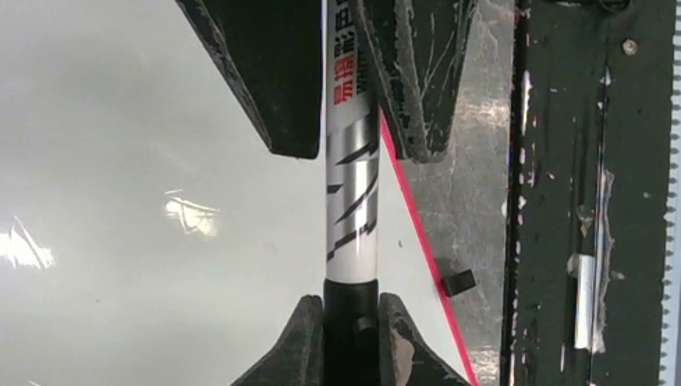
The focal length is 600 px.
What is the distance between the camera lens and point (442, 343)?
1.315 ft

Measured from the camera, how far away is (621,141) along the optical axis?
44.1 centimetres

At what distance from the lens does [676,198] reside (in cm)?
44.1

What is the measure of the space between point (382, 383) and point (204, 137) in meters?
0.244

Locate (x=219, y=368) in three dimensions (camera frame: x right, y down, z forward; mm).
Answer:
(-59, 85, 288)

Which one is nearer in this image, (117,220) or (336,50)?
(336,50)

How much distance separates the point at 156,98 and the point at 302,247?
0.111 metres

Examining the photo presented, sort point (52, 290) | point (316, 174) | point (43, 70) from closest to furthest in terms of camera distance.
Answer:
point (52, 290), point (43, 70), point (316, 174)

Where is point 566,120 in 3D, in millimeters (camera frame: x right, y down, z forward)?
(167, -53, 442)

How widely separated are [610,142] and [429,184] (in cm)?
13.8

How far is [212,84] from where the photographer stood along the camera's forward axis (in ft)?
1.075

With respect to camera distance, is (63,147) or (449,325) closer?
(63,147)

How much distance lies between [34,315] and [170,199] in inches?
3.18

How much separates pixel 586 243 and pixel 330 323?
37.5 cm

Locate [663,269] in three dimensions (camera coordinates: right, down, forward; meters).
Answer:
(0.243, 0.057, 0.439)

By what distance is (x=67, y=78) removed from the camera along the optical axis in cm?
27.6

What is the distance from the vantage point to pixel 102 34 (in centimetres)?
29.3

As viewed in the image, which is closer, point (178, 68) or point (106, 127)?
point (106, 127)

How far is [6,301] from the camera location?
0.776 feet

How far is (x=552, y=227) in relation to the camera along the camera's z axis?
440 mm

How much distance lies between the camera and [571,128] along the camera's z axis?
44.2cm

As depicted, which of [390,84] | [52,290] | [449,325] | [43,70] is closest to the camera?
[390,84]

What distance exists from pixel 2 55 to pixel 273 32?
0.656 ft
